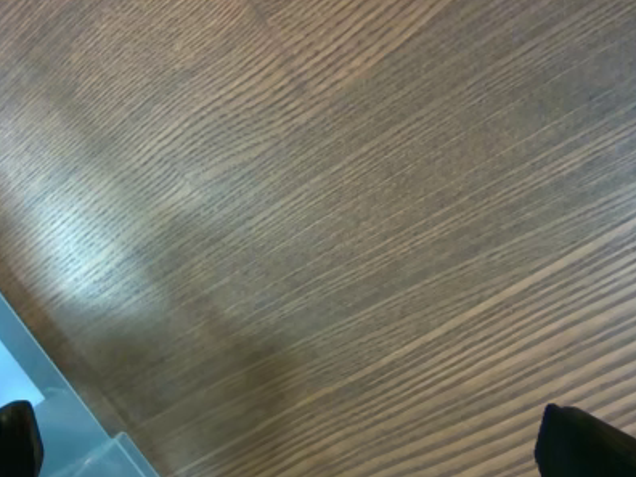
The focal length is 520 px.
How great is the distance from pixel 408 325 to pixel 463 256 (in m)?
0.043

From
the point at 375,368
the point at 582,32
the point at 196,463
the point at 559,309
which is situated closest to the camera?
the point at 582,32

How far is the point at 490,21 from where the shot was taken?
0.731ft

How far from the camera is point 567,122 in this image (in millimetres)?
226

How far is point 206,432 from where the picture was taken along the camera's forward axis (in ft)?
0.959

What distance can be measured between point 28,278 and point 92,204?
6.3 centimetres

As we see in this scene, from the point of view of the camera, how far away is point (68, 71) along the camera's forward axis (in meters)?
0.260

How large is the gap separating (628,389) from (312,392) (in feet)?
0.498

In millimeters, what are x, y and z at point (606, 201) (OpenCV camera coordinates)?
(126, -16, 231)

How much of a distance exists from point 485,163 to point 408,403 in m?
0.126

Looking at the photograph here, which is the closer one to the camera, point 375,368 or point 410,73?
point 410,73

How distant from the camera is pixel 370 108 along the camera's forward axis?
0.239 meters

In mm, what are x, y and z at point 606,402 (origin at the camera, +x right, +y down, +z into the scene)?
(137, 78, 250)

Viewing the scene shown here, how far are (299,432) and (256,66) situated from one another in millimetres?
191

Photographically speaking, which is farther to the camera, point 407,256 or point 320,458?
point 320,458

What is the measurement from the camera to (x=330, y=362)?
10.63 inches

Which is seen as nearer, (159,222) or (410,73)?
(410,73)

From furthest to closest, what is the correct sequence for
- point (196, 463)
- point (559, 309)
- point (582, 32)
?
1. point (196, 463)
2. point (559, 309)
3. point (582, 32)

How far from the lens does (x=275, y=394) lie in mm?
280

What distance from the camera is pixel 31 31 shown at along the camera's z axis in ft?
0.847

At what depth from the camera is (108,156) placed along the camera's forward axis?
10.47 inches

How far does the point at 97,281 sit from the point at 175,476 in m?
0.123

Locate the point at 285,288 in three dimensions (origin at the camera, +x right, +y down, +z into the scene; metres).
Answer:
(-0.017, 0.025, 0.265)
